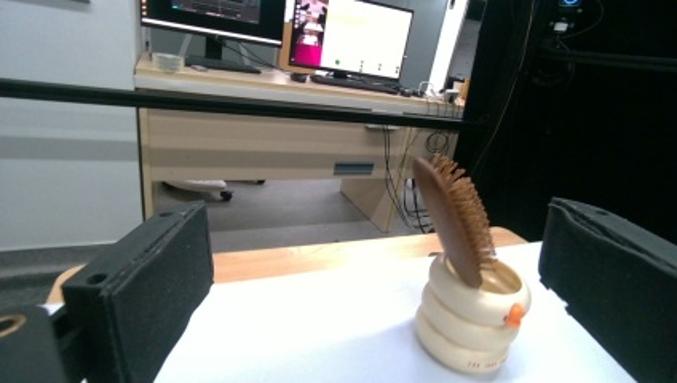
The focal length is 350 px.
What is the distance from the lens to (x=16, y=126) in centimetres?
108.5

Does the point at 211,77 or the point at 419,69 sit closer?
the point at 211,77

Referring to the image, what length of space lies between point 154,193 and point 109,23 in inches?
25.26

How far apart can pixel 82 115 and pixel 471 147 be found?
1497 mm

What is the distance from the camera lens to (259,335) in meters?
0.361

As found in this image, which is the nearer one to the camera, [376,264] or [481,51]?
[376,264]

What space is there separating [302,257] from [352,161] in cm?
118.5

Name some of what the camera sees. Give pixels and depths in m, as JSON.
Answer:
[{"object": "cup", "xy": [473, 318], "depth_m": 0.329}]

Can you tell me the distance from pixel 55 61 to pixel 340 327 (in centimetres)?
123.6

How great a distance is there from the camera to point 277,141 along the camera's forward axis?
58.68 inches

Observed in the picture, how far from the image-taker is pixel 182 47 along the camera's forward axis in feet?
6.291

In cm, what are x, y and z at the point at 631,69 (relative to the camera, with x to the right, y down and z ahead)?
(95.6, -40.0, 112.6)

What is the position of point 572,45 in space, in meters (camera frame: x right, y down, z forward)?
(0.904, -0.568, 1.333)

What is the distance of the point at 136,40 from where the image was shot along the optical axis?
1238 millimetres

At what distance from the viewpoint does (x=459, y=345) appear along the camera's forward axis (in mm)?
348

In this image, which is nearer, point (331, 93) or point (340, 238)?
point (331, 93)

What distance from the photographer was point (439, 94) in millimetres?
1849

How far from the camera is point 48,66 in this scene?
1.059 metres
